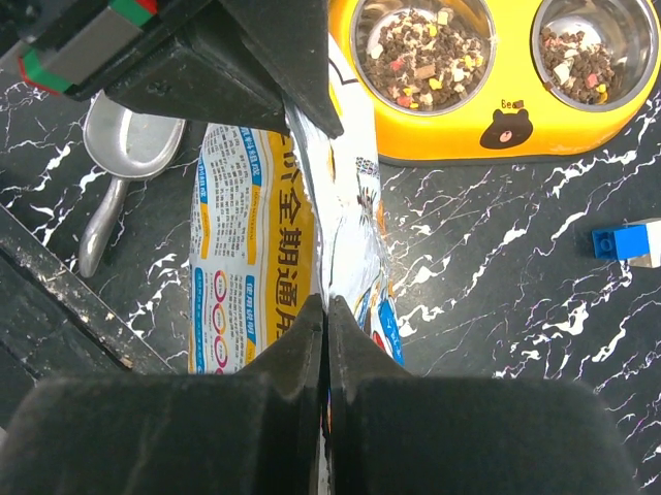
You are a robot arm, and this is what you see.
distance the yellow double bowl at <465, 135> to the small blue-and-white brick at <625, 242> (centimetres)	21
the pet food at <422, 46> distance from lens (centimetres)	39
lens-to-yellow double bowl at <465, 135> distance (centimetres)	39
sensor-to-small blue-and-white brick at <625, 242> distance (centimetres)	42
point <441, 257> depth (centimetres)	43
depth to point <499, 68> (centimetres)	38
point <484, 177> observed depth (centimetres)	43
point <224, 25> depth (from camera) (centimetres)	9
